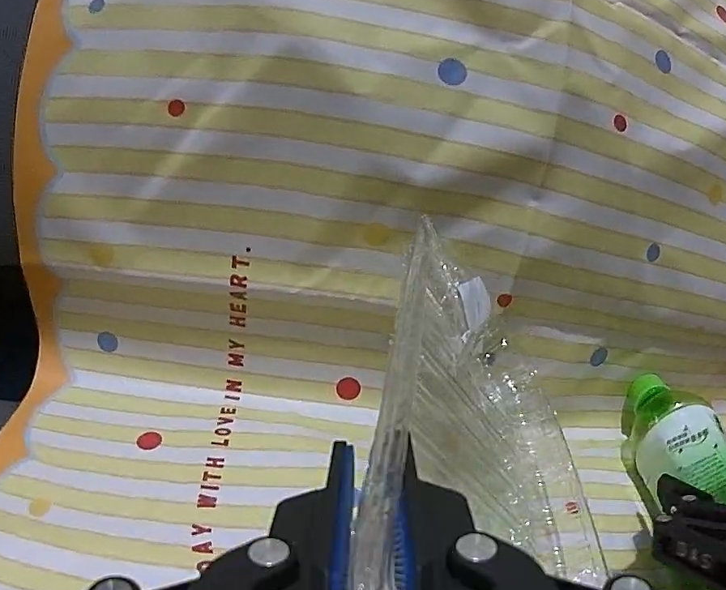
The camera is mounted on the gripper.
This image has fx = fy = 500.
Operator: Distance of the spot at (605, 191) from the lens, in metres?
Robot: I'd say 0.256 m.
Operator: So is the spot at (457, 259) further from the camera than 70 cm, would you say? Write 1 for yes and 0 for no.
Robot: 0
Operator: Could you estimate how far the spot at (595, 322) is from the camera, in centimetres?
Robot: The camera is 29.6 cm from the spot at (595, 322).
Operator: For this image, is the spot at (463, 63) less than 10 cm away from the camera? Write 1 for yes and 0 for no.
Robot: 0
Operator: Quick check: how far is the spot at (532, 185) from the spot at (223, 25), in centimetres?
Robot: Best guess: 18.4 cm.
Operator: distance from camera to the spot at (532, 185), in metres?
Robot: 0.256 m from the camera.
